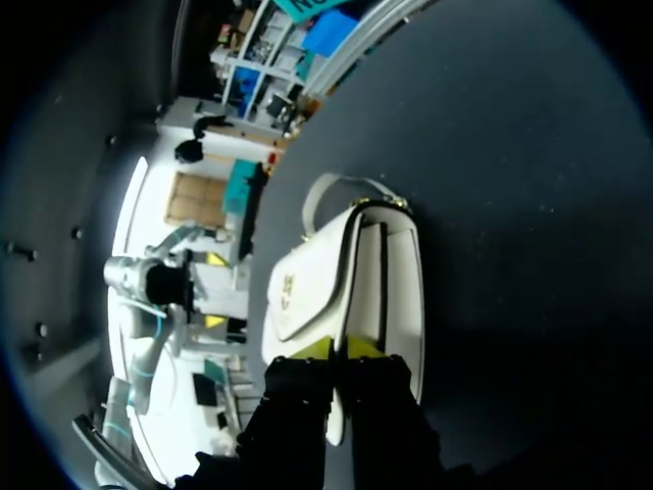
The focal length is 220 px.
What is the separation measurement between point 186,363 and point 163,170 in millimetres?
2898

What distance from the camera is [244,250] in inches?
50.79

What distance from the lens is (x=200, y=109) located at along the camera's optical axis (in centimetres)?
249.8

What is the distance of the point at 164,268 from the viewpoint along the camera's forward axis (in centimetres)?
28.8

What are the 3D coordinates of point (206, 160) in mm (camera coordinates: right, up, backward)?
(-2027, 1443, -2684)

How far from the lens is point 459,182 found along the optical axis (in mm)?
122

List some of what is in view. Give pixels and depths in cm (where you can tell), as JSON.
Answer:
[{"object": "white leather flap handbag", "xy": [306, 291]}, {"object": "grey shoulder strap", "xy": [314, 200], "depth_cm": 31.2}]

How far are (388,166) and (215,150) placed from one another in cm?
379.1

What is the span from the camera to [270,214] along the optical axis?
0.585 m

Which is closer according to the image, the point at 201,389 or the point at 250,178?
the point at 250,178

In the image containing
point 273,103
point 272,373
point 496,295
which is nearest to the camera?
point 272,373

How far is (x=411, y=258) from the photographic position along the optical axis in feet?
0.426

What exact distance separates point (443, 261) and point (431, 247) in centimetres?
1.4

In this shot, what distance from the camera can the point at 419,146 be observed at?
157 millimetres

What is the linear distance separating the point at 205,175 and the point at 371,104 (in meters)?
3.534

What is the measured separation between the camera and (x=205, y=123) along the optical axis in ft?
7.713

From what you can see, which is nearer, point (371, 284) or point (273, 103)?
point (371, 284)

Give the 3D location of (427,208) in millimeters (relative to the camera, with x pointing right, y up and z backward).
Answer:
(65, 33, -145)
